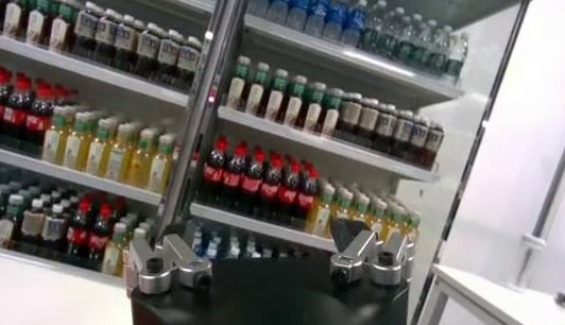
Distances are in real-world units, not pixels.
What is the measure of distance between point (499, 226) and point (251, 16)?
184.3cm

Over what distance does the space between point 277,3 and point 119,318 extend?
3.824ft

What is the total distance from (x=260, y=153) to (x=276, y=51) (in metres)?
0.419

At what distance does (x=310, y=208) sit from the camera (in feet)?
4.367

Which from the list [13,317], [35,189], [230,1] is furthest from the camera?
[35,189]

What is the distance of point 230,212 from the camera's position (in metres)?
1.225

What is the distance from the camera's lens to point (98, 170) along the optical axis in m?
1.192

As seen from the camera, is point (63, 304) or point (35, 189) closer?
point (63, 304)

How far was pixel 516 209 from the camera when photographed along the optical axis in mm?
2065

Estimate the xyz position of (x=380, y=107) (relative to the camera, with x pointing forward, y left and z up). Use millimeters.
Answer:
(1337, -366, 204)

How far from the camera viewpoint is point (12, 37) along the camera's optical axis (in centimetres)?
113.1

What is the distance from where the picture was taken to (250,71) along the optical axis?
4.189 feet

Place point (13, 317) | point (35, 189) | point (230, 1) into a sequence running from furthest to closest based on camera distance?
point (35, 189), point (230, 1), point (13, 317)

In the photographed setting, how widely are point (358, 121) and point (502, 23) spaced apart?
1.949ft

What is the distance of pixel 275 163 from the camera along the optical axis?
4.281 feet

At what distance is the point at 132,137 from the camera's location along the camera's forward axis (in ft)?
4.049

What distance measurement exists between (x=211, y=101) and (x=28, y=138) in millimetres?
655

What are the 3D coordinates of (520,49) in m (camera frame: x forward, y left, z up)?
(1.938, -1.281, 0.607)

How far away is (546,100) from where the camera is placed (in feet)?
6.545

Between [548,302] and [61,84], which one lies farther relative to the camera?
[61,84]

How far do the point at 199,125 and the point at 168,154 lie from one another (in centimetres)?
19.6

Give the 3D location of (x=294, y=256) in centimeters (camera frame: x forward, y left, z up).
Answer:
(151.0, -5.1, -40.6)

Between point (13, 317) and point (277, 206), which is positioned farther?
point (277, 206)
